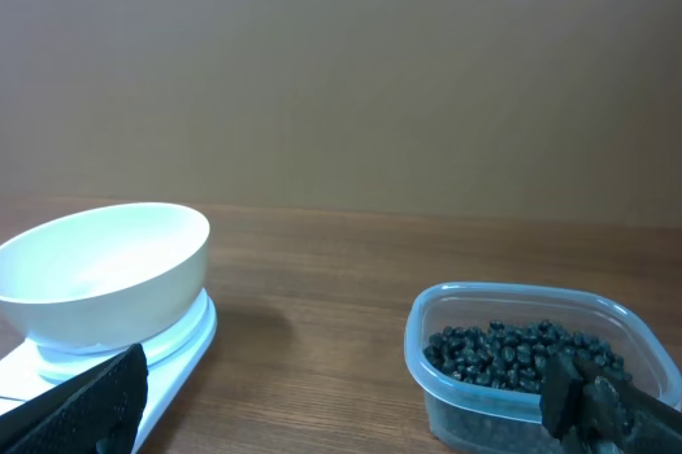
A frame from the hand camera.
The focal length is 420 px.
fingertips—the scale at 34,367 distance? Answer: 34.5 cm.
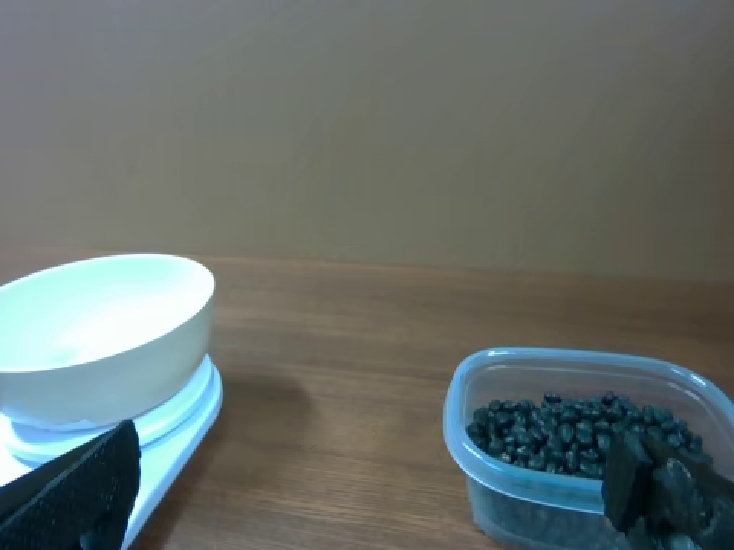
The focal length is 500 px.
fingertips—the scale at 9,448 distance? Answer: 34.2 cm.
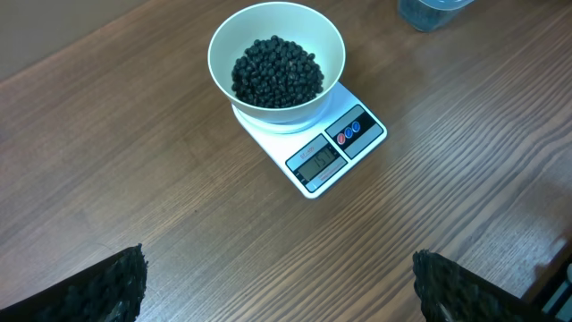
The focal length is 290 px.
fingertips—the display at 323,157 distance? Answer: 30.2 cm.
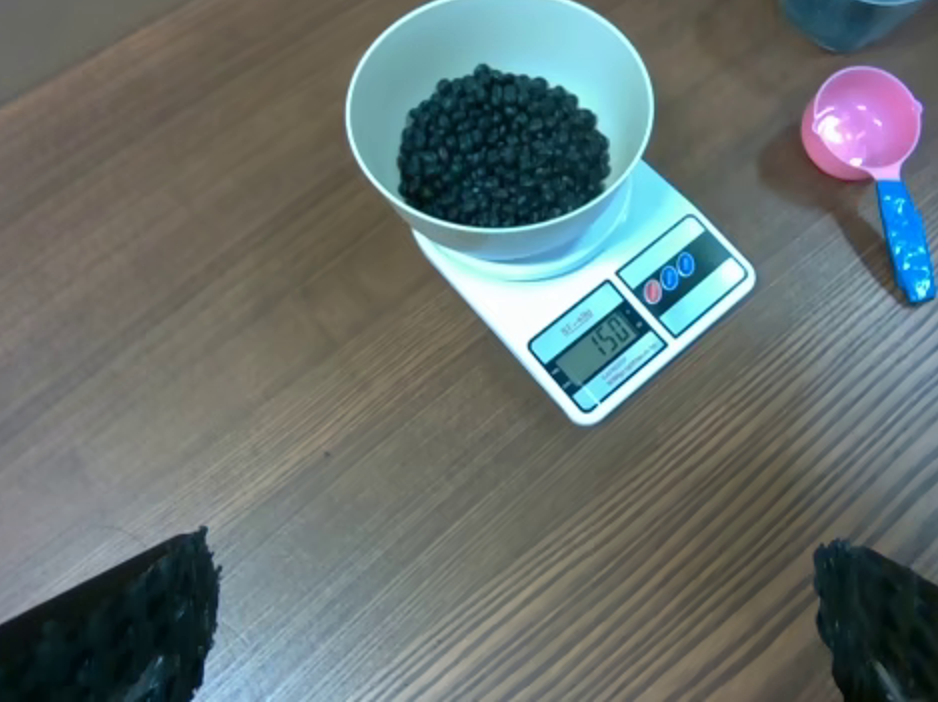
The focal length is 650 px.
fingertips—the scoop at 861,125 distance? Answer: 44.0 cm.
